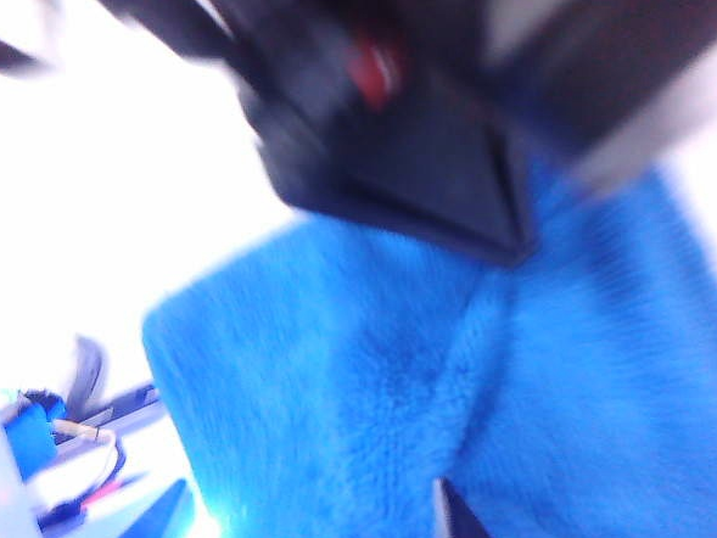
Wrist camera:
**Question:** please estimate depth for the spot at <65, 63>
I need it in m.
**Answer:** 0.206

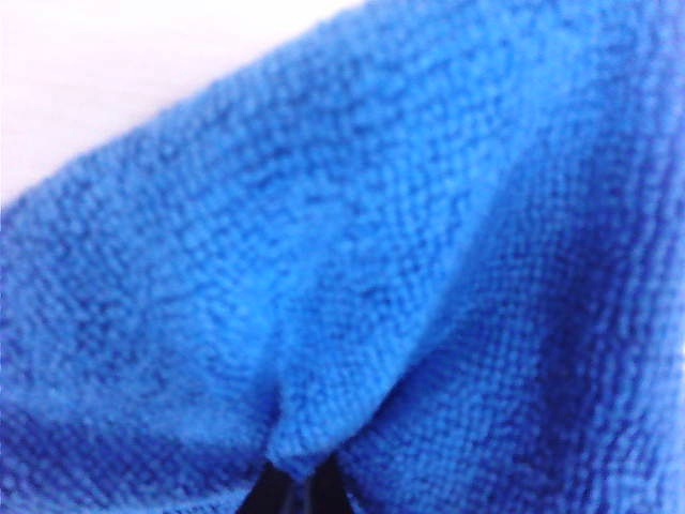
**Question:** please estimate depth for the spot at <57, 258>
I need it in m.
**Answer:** 0.081

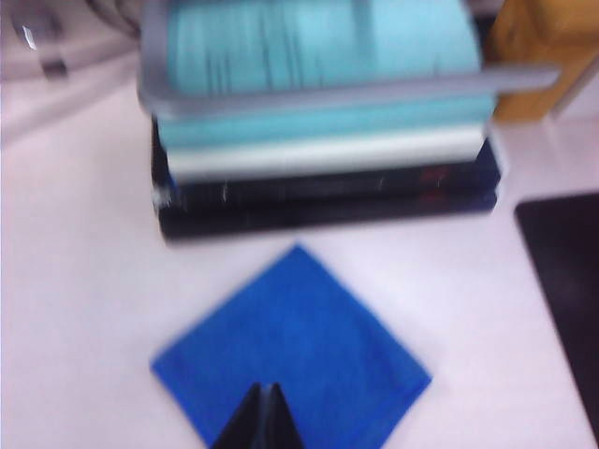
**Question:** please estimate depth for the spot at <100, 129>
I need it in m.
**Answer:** 0.433

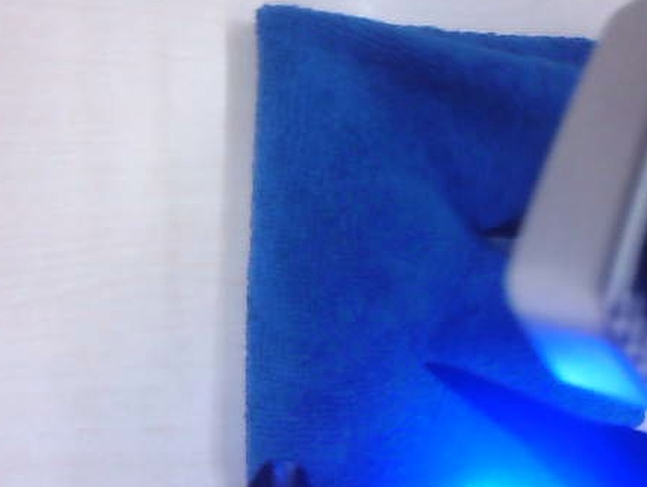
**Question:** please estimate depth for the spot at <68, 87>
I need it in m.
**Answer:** 0.181

